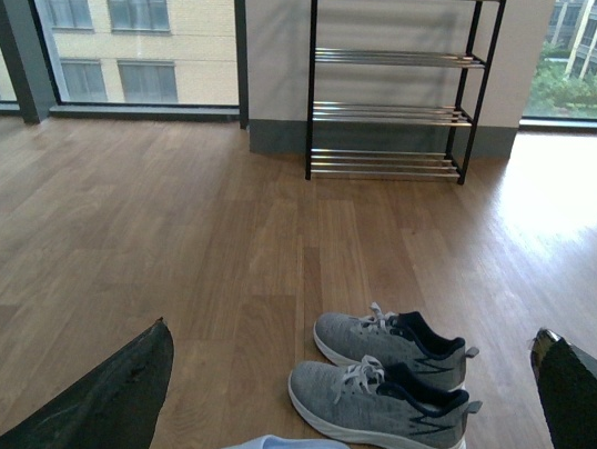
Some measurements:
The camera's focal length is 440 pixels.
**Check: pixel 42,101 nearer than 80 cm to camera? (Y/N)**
N

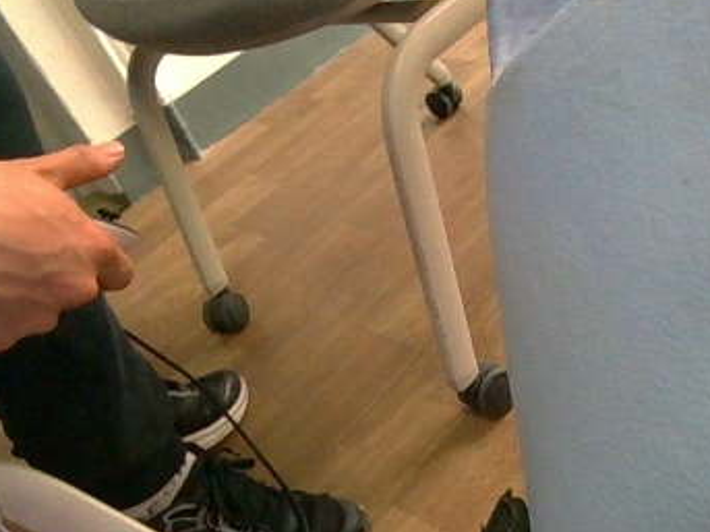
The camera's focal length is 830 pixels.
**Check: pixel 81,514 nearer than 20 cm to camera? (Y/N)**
N

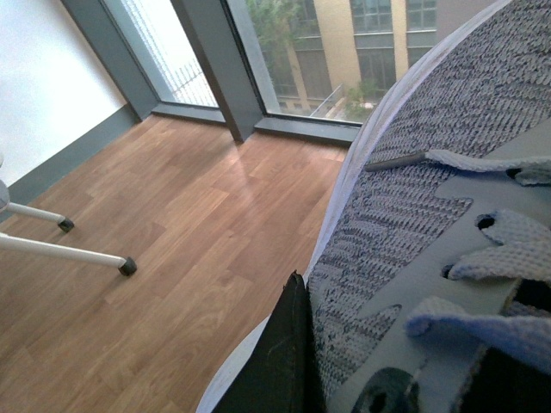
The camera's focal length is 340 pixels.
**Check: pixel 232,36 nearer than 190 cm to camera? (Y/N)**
Y

